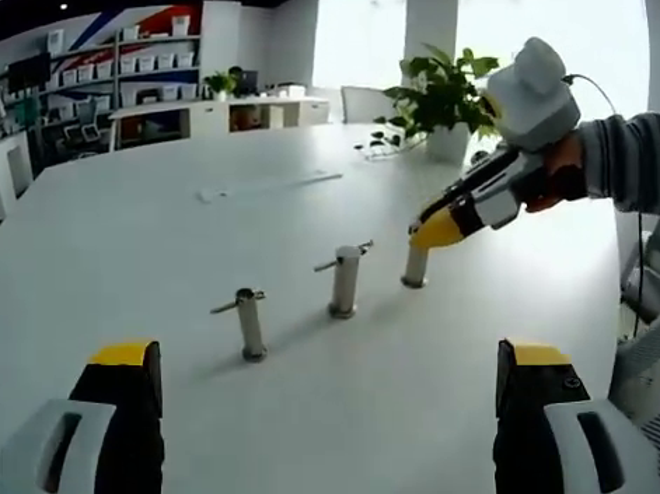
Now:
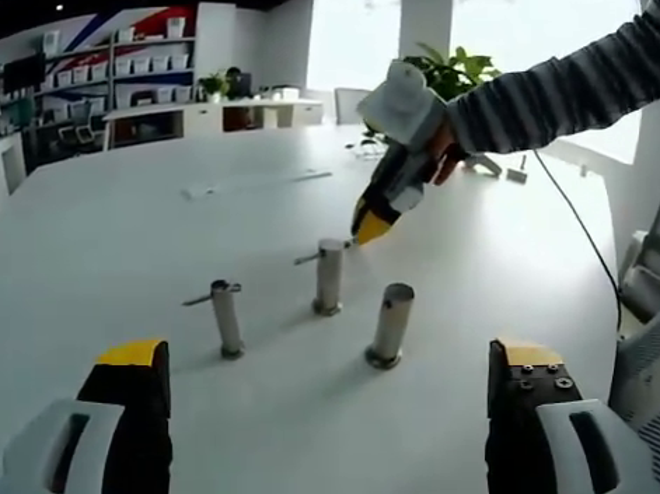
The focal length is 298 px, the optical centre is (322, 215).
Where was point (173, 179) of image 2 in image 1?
[184, 182]
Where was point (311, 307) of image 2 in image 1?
[327, 310]
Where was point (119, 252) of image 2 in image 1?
[135, 256]
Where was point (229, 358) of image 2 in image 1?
[251, 361]
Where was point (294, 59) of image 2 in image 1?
[300, 57]
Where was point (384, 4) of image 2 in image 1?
[389, 2]
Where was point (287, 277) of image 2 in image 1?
[302, 280]
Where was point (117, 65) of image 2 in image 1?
[122, 63]
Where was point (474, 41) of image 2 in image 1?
[480, 39]
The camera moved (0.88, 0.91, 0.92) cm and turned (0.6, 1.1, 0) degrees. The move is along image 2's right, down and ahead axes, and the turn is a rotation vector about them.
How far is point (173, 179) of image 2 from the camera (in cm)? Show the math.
Match in image 1: (184, 182)
Lens distortion: too large to triangulate
Depth ~ 53.8 cm
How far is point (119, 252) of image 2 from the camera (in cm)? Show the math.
Match in image 1: (135, 256)
Lens distortion: too large to triangulate
Depth ~ 29.4 cm
